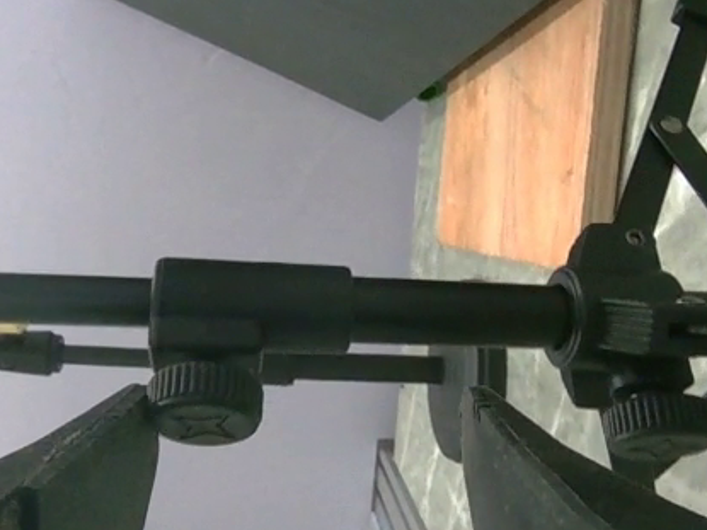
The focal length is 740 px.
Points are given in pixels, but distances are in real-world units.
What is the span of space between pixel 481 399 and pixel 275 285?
0.045 m

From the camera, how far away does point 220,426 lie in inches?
5.41

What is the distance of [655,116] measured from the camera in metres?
0.187

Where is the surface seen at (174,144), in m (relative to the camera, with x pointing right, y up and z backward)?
(-0.154, 0.103, -0.638)

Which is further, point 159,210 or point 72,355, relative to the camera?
point 159,210

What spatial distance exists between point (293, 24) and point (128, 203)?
26.2 cm

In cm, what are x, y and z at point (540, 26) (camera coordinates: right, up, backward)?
(8.3, 10.6, -33.7)

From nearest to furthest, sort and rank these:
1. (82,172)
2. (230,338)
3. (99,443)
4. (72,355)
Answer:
(99,443)
(230,338)
(72,355)
(82,172)

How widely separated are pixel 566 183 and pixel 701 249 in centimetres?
7.7

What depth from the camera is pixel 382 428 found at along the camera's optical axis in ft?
2.303

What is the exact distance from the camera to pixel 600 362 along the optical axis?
155 mm

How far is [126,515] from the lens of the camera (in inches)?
4.82

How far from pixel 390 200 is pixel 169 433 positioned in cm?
54.0

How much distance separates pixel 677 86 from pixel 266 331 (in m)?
0.126

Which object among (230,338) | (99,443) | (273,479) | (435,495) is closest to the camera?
(99,443)

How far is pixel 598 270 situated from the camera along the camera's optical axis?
0.522ft

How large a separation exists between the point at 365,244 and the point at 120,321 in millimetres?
523

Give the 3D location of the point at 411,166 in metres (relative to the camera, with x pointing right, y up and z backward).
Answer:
(0.051, 0.087, -0.663)

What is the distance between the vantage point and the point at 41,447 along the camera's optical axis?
104mm

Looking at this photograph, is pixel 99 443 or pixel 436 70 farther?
pixel 436 70

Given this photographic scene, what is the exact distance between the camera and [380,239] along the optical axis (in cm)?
66.9

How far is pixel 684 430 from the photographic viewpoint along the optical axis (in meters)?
0.147

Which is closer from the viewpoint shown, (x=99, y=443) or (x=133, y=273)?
(x=99, y=443)
